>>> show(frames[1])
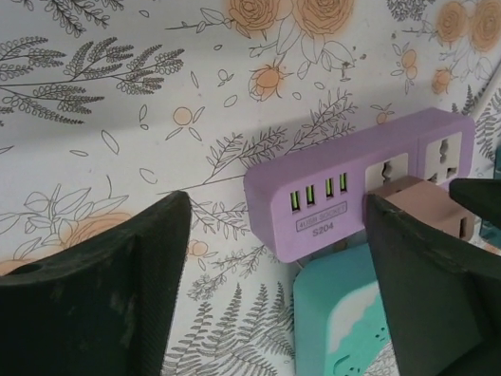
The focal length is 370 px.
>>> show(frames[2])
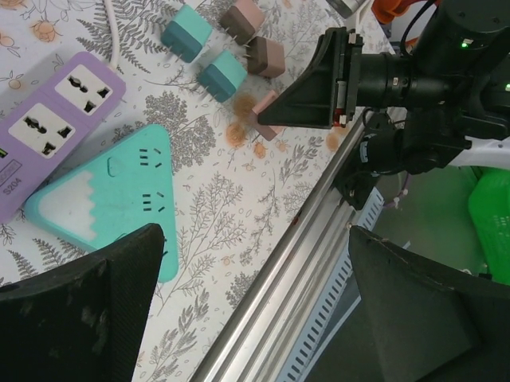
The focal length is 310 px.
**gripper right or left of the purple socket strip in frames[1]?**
left

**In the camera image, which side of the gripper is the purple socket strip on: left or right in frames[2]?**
left

